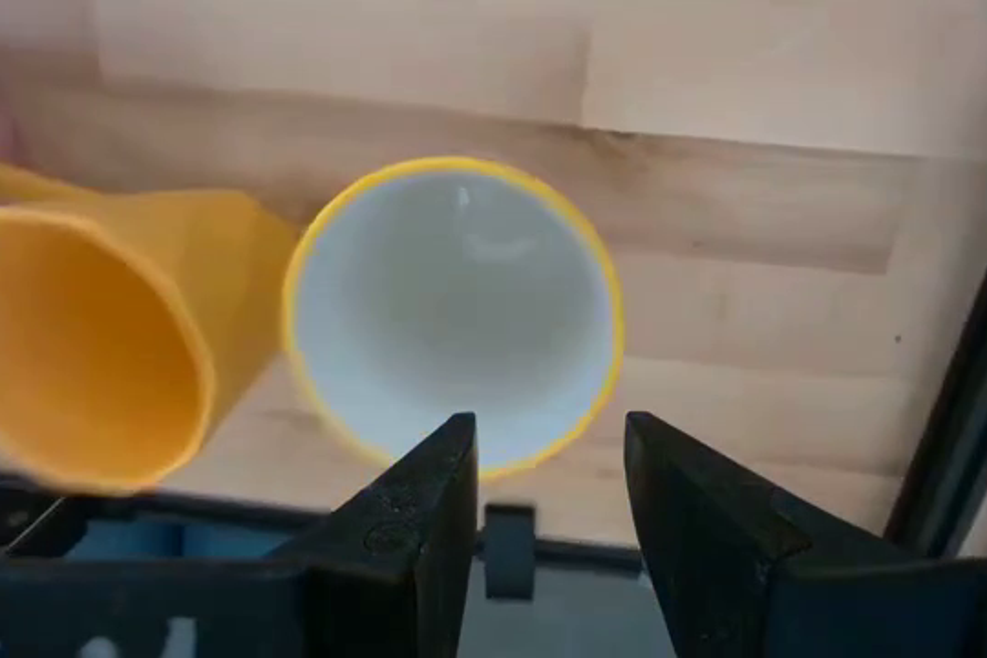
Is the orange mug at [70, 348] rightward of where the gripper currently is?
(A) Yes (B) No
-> B
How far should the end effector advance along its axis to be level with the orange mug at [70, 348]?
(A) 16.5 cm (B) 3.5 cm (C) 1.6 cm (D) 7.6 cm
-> D
